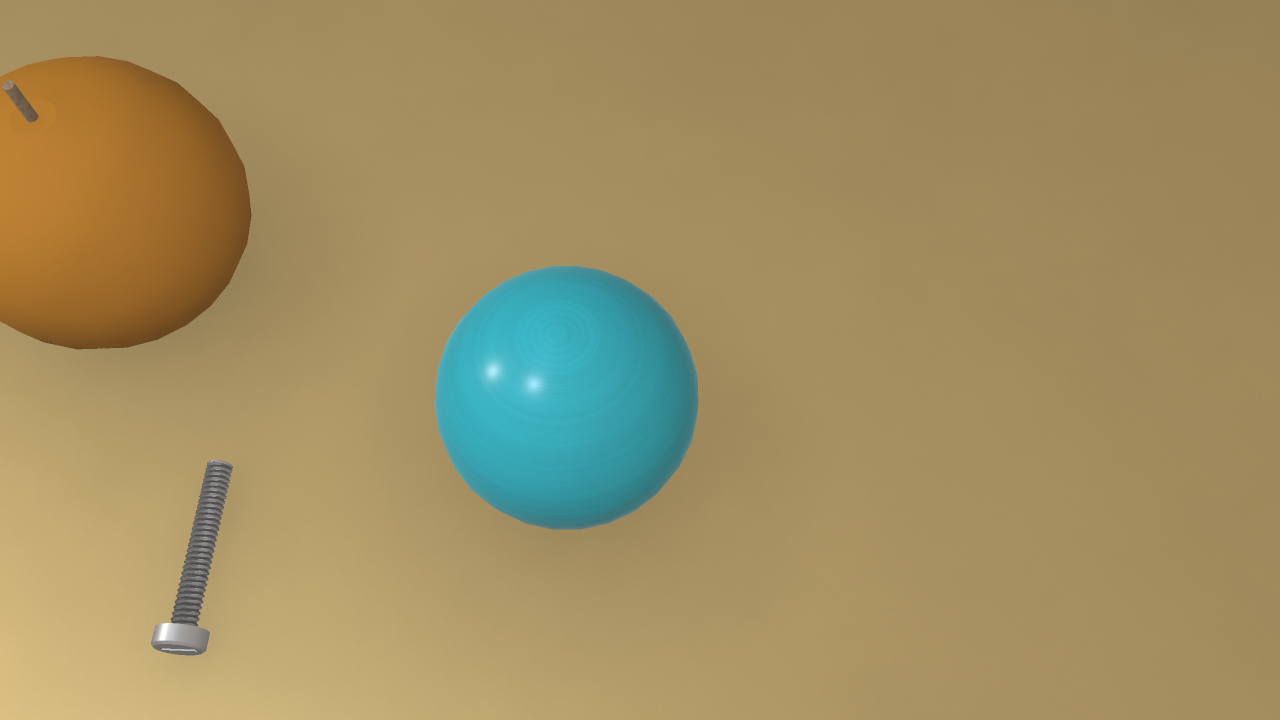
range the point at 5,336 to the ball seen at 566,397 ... 16.3 centimeters
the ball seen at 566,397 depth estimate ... 21.9 centimeters
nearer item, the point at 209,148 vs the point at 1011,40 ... the point at 209,148
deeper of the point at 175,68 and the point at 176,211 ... the point at 175,68
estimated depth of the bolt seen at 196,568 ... 25.2 centimeters
